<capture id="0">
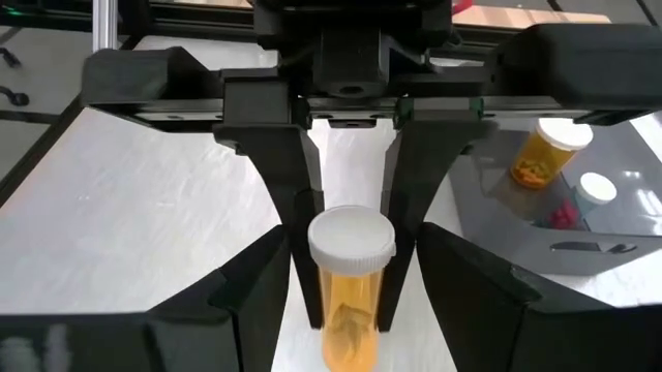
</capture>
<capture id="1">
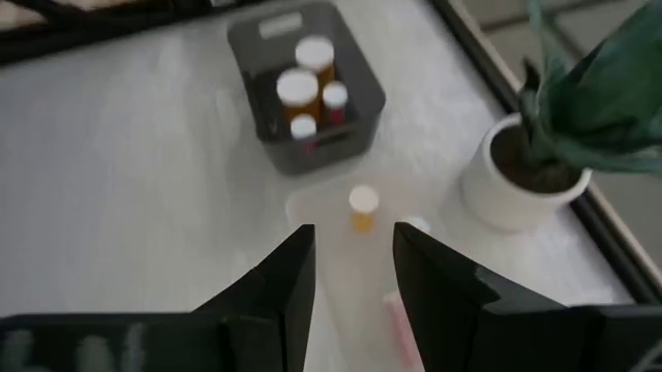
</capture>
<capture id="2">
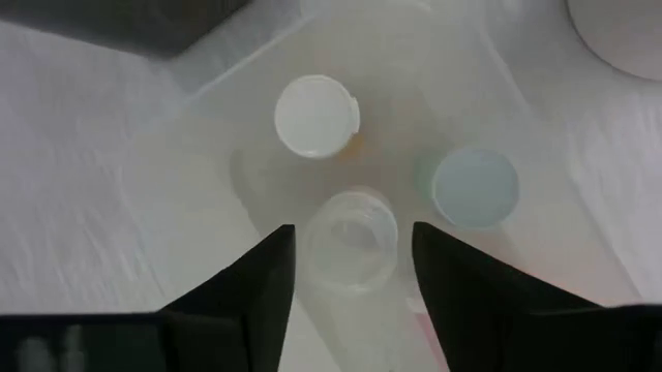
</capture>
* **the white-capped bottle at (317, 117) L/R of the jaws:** left
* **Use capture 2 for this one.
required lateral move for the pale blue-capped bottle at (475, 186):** right
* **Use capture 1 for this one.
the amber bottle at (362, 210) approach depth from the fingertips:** 0.18 m
